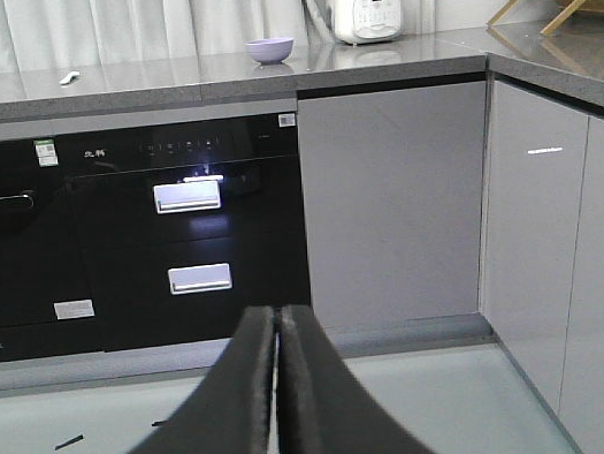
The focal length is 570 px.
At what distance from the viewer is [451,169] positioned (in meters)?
1.487

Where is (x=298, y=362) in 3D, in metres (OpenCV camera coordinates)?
(-0.001, 0.022, 0.095)

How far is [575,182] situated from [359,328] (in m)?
0.787

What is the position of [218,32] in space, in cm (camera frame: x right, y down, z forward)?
(-28.2, -65.4, 191.8)

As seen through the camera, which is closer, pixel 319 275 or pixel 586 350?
pixel 586 350

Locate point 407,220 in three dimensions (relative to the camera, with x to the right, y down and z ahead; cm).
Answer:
(27.9, -1.7, 153.8)

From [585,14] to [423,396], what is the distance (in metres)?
1.277

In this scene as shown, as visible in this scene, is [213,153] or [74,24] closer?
[213,153]

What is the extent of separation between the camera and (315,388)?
0.285 ft

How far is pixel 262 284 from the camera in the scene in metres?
1.586

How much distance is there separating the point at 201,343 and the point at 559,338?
0.928 m

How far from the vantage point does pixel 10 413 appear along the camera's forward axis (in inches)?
62.13

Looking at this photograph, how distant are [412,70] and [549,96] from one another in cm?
32.9

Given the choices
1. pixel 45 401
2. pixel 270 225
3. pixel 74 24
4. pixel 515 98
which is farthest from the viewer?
pixel 74 24

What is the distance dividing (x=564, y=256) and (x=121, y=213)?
1.023 metres

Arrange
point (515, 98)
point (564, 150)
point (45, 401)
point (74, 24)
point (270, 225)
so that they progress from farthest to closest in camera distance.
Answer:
point (74, 24) → point (45, 401) → point (270, 225) → point (515, 98) → point (564, 150)

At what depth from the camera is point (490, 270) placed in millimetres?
1534

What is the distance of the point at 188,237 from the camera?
1.511 metres

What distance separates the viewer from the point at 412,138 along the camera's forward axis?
144.5cm

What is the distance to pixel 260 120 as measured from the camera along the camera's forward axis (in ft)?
4.598

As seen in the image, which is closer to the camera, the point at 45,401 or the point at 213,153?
the point at 213,153

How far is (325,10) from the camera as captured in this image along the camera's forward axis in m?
1.935

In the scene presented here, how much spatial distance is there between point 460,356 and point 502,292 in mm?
278
